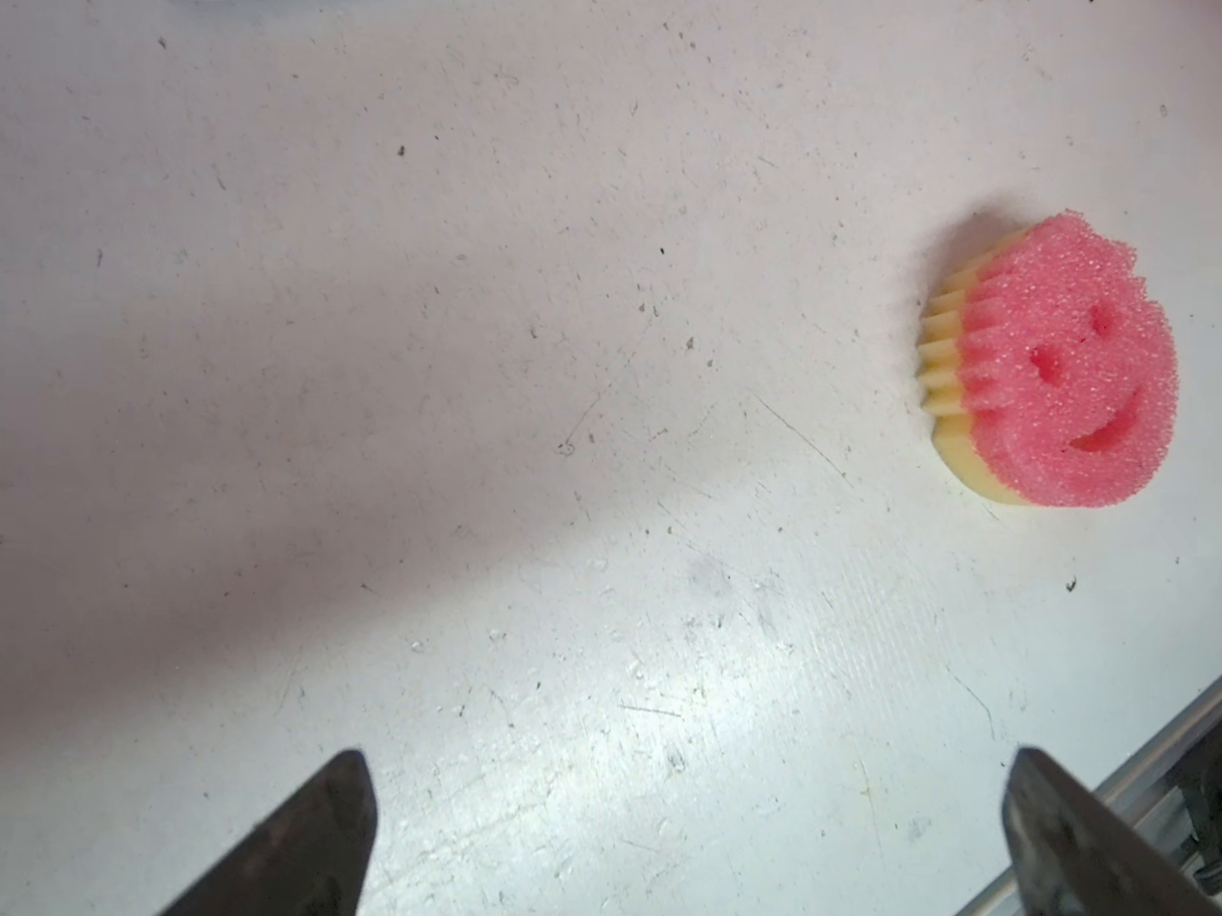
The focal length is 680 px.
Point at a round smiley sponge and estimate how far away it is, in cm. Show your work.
Position in the image: (1047, 375)
Endpoints: (992, 249), (1105, 504)
Size in pixels = √((1105 − 992)² + (504 − 249)²) = 279 px
Real size ≈ 9.9 cm
Depth = focal length × real size / size in pixels = 680 × 9.9 / 279 = 24.1 cm
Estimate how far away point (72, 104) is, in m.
0.17
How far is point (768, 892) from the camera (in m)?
0.23
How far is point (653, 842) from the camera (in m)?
0.21
